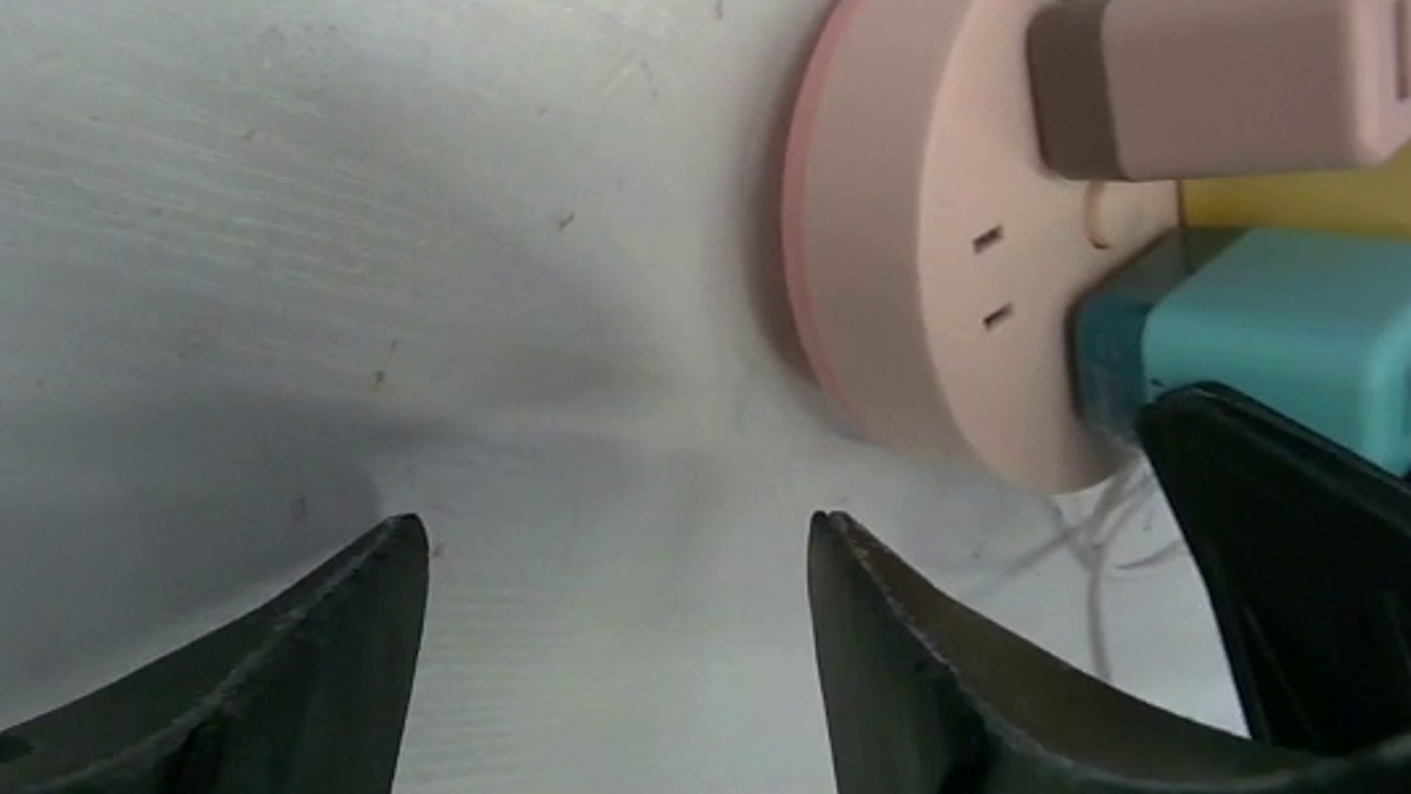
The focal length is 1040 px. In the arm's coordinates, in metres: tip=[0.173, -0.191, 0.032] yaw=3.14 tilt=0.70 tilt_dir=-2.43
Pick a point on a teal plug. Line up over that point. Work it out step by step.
Teal plug: at (1295, 342)
Spot straight below the gripper: (542, 463)
Offset right in the image ~ 0.077 m
Offset up in the image ~ 0.030 m
Image right, in the arm's axes = (cos(yaw), sin(yaw)) = (cos(3.14), sin(3.14)) = (-1.000, 0.002)
Image up, in the arm's axes = (-sin(yaw), cos(yaw)) = (-0.002, -1.000)
Move = offset right * image right + offset up * image up = 0.077 * (-1.000, 0.002) + 0.030 * (-0.002, -1.000) = (-0.077, -0.030) m
New position = tip + move = (0.173, -0.191) + (-0.077, -0.030) = (0.096, -0.221) m
Length of the move = sqrt((-0.077)**2 + (-0.030)**2) = 0.083 m
Already lined up (within 0.02 m)? 0.083 >= 0.02, so no
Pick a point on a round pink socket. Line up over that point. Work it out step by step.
Round pink socket: at (925, 226)
Spot straight below the gripper: (542, 463)
Offset right in the image ~ 0.041 m
Offset up in the image ~ 0.043 m
Image right, in the arm's axes = (cos(yaw), sin(yaw)) = (cos(3.14), sin(3.14)) = (-1.000, 0.002)
Image up, in the arm's axes = (-sin(yaw), cos(yaw)) = (-0.002, -1.000)
Move = offset right * image right + offset up * image up = 0.041 * (-1.000, 0.002) + 0.043 * (-0.002, -1.000) = (-0.041, -0.043) m
New position = tip + move = (0.173, -0.191) + (-0.041, -0.043) = (0.132, -0.234) m
Length of the move = sqrt((-0.041)**2 + (-0.043)**2) = 0.059 m
Already lined up (within 0.02 m)? 0.059 >= 0.02, so no
